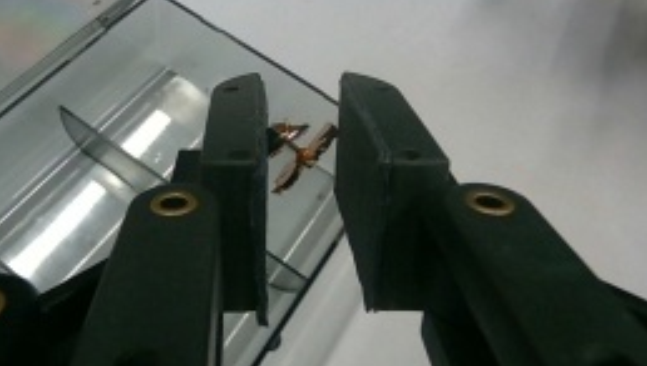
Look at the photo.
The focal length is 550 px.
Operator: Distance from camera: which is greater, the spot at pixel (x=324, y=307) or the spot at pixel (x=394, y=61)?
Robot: spot at pixel (x=394, y=61)
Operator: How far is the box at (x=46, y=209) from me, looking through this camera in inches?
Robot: 8.2
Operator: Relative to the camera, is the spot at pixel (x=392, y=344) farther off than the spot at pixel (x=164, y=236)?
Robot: Yep.
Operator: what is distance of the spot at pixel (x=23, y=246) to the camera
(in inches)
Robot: 7.9
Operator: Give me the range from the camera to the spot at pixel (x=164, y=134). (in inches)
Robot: 9.5
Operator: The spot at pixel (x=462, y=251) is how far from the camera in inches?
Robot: 2.9
